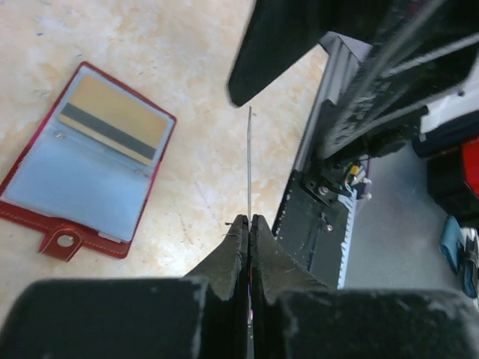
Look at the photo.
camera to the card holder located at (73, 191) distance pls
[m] 0.254 metres
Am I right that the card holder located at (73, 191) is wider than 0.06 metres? yes
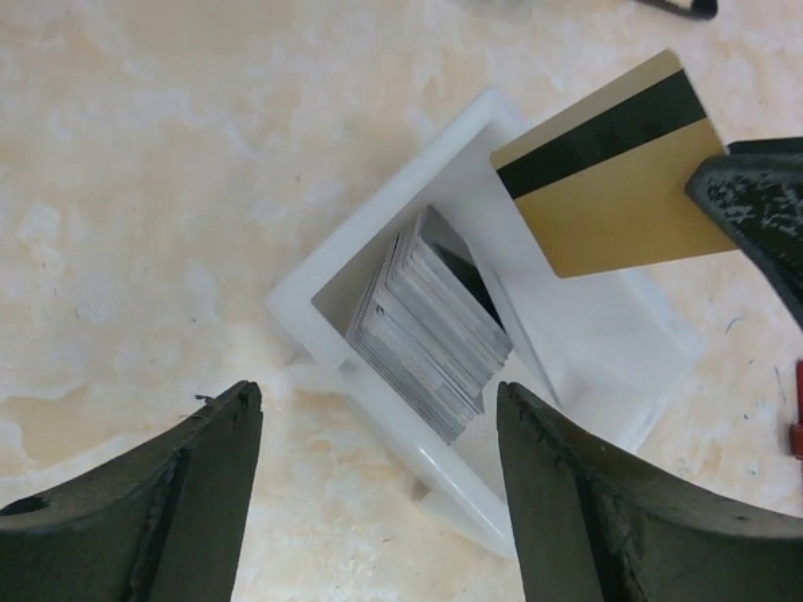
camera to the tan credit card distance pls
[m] 0.169 metres
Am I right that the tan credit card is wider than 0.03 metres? yes
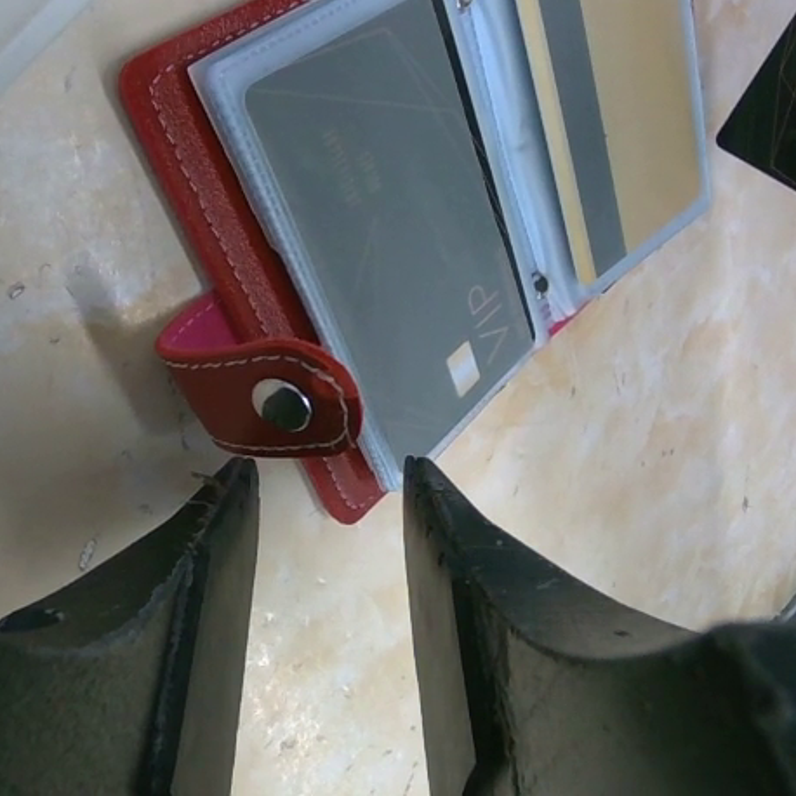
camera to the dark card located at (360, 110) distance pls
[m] 0.139 metres
